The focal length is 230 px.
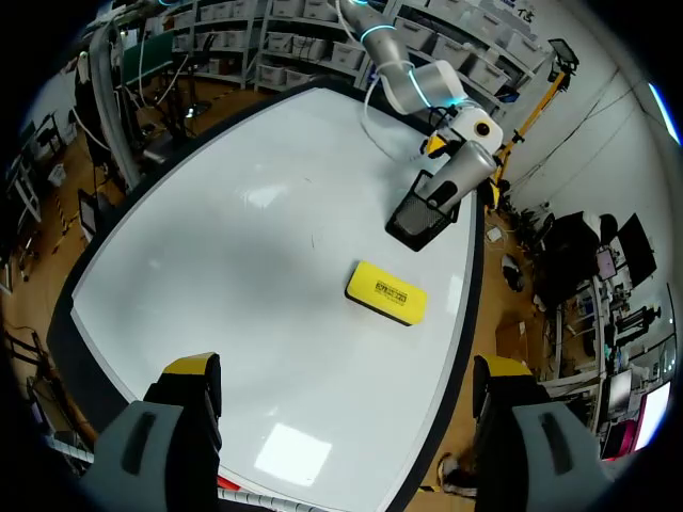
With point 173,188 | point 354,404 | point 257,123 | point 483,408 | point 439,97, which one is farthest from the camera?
point 257,123

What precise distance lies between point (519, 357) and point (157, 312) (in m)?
1.662

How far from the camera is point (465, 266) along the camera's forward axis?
389 mm

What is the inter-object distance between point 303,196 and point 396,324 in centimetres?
24.4

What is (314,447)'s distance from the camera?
196mm

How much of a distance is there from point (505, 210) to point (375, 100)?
2.235 metres

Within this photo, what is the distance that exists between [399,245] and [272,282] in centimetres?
20.7

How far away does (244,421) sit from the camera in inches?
7.47

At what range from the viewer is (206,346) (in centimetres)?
21.6

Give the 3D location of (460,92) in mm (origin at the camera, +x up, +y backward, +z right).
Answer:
(355, -329, 239)

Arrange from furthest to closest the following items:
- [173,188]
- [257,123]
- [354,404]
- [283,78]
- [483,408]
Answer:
[283,78] → [257,123] → [173,188] → [354,404] → [483,408]

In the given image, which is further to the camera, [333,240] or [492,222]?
[492,222]

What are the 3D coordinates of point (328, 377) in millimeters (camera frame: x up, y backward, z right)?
(-139, -243, -22)

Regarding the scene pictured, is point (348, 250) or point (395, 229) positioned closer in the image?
point (348, 250)

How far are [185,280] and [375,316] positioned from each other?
26.2cm

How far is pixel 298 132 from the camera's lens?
43.0cm

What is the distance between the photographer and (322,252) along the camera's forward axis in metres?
0.317

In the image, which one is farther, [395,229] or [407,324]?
[395,229]

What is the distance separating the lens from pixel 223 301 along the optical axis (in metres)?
0.247

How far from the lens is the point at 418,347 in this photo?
292 millimetres

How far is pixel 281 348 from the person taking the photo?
0.244 m

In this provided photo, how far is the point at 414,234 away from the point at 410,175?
0.194 metres

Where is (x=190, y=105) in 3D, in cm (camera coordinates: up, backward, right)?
(156.3, -142.8, -156.9)
